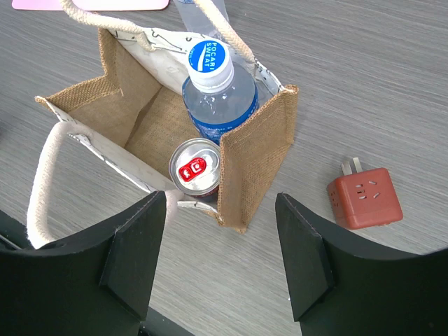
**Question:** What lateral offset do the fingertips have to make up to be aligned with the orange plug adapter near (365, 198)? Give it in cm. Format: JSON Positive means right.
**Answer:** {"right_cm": 14.7}

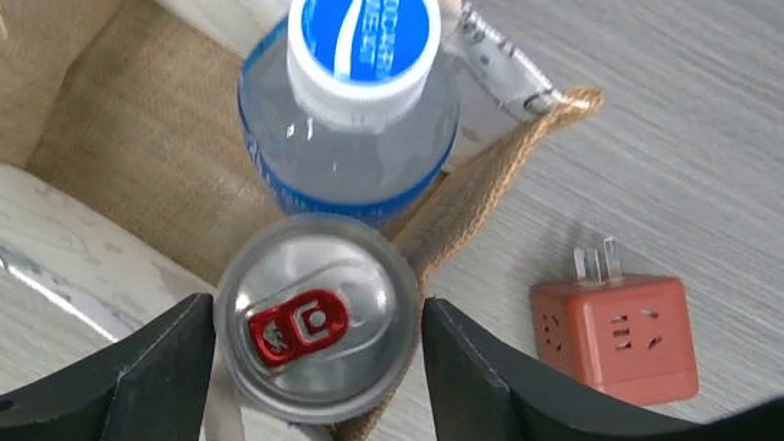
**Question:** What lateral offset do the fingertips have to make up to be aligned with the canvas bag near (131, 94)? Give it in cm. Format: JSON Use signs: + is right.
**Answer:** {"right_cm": -10.4}

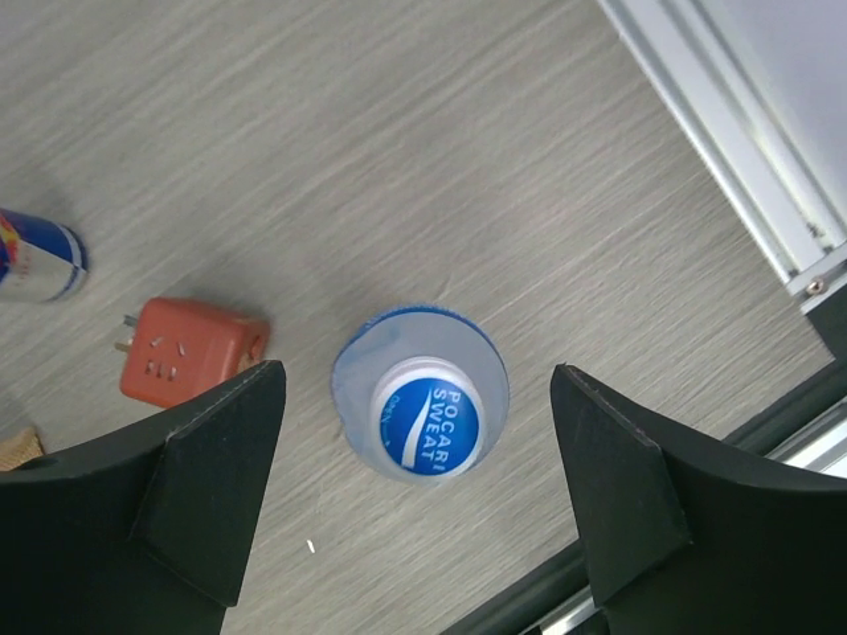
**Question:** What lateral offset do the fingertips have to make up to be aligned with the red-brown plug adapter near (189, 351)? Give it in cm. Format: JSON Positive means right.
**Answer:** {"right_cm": -12.2}

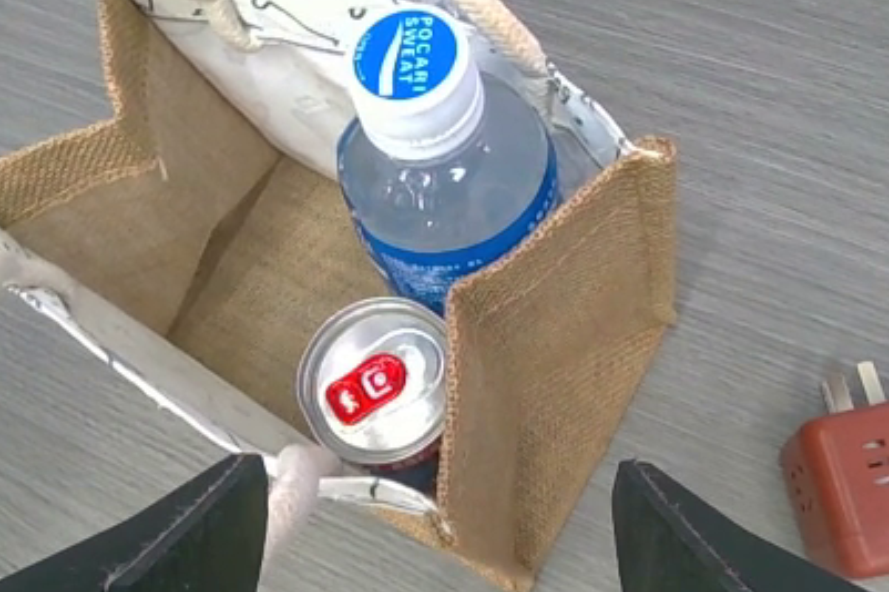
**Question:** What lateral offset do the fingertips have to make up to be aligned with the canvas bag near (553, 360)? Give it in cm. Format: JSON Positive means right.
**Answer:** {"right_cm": 3.9}

